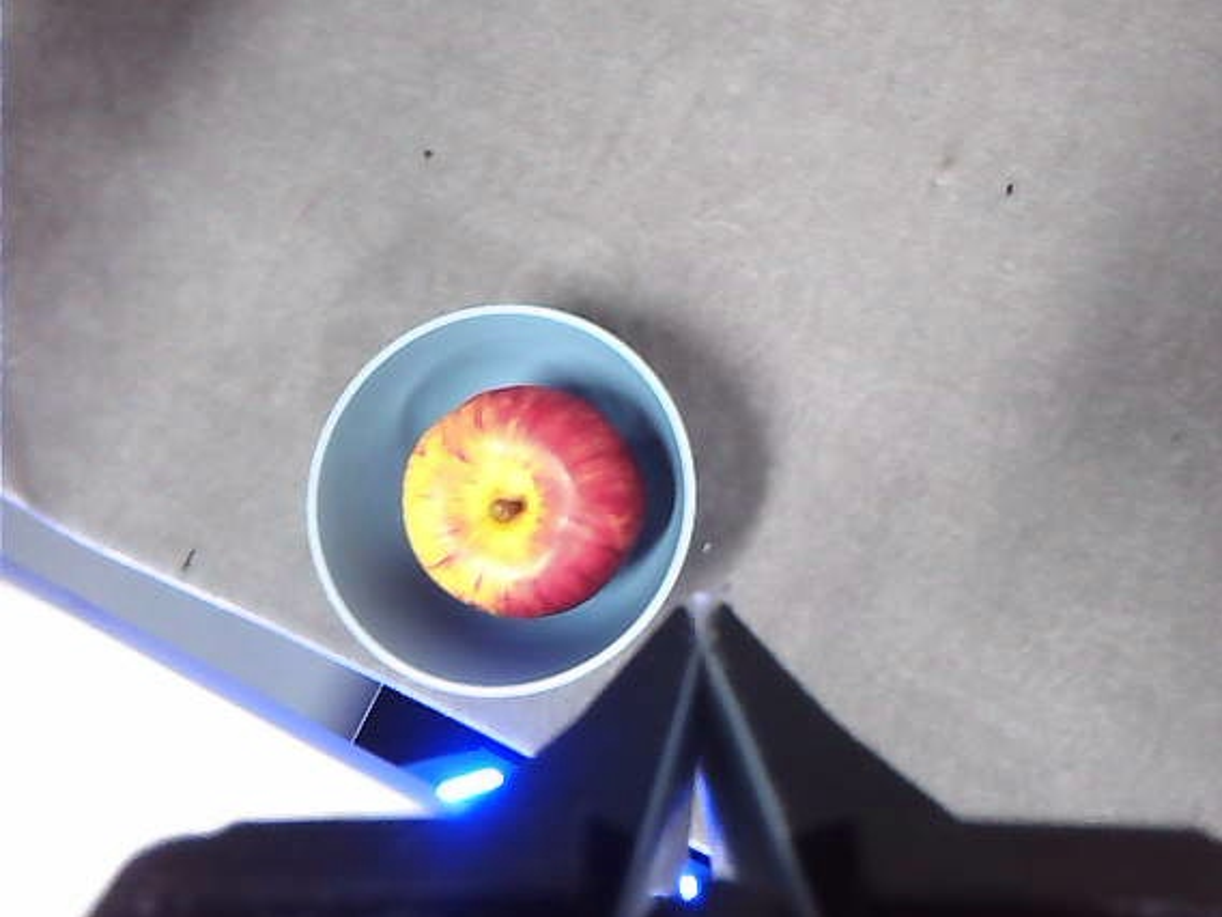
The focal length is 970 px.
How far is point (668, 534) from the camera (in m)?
0.327
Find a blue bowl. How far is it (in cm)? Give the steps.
Pixel: (418, 629)
Edges: (501, 306), (501, 694)
Apparent size = 694 - 306 = 388 px
True size ≈ 12.0 cm
Distance from the camera = focal length * true size / apparent size = 970 * 12.0 / 388 = 30.0 cm
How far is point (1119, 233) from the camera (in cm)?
34.9
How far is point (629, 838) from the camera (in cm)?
7.3
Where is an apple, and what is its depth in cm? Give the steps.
Pixel: (523, 494)
Edges: (439, 583), (604, 419)
Apparent size = sqrt((604 - 439)^2 + (583 - 419)^2) = 233 px
True size ≈ 6.9 cm
Distance from the camera = focal length * true size / apparent size = 970 * 6.9 / 233 = 28.7 cm
